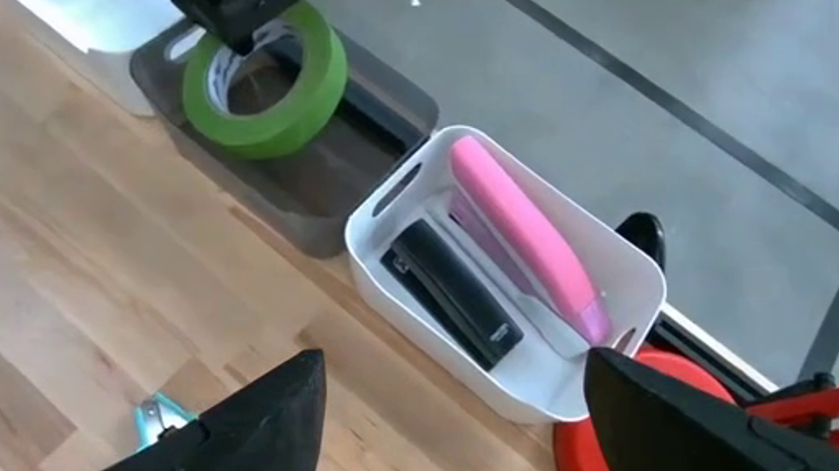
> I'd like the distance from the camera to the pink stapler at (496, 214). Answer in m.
It's about 0.373 m away.
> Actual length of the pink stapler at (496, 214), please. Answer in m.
0.165 m end to end.
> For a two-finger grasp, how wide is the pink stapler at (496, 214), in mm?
Approximately 50 mm.
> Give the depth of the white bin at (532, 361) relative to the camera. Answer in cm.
It's roughly 40.3 cm from the lens.
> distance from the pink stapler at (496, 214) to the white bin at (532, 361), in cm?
~11.7 cm
